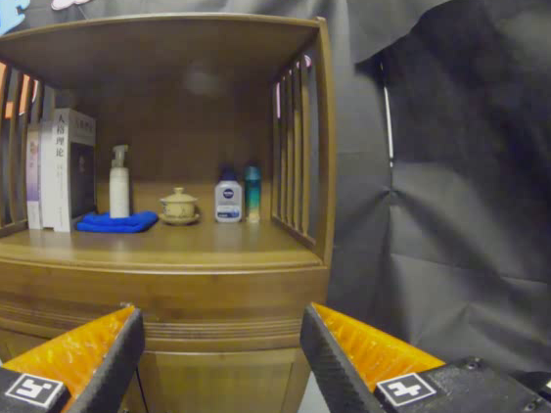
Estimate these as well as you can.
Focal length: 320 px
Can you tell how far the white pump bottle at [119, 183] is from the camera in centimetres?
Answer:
63 cm
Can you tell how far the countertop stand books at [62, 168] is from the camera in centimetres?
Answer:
49 cm
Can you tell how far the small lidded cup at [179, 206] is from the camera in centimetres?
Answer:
64 cm
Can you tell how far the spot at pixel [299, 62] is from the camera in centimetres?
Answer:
49 cm
